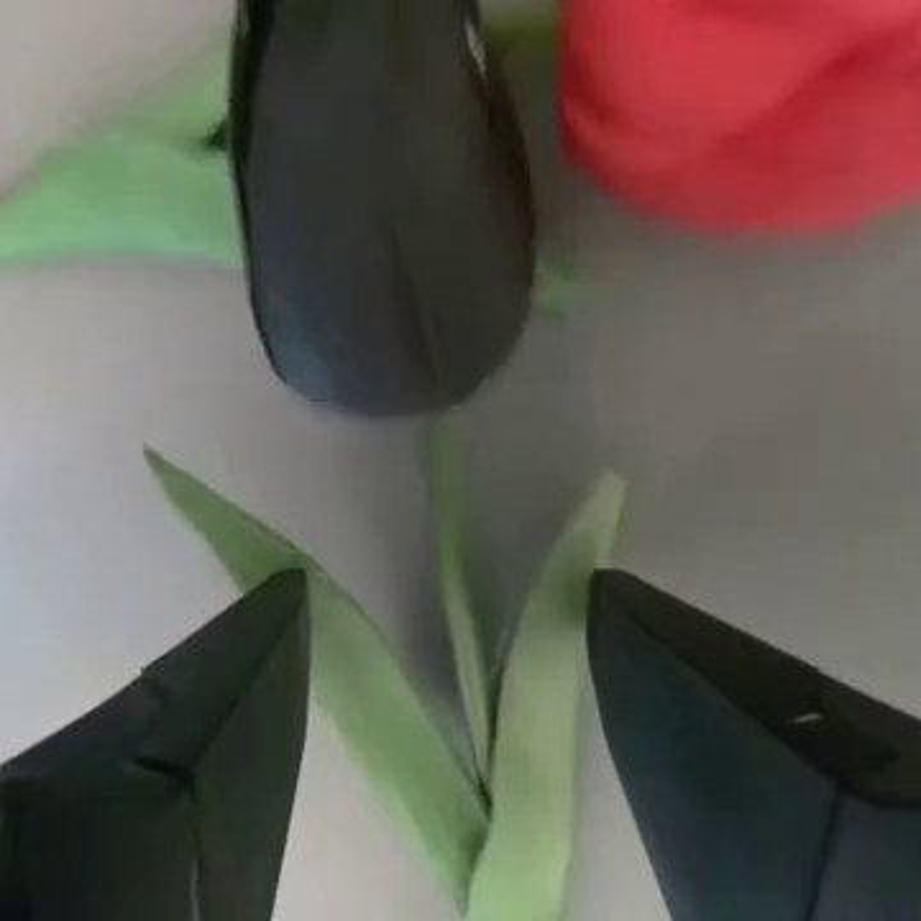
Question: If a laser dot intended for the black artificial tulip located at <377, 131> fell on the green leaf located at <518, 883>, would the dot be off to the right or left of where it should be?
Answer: right

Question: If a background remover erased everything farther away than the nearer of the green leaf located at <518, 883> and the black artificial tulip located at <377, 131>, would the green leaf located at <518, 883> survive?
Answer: no

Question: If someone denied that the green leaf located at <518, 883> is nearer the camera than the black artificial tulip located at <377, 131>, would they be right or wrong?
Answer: right

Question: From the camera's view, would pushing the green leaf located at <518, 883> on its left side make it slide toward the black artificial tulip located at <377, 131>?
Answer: no

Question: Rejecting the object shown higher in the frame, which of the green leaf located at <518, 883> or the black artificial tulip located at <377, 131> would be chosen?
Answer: the green leaf

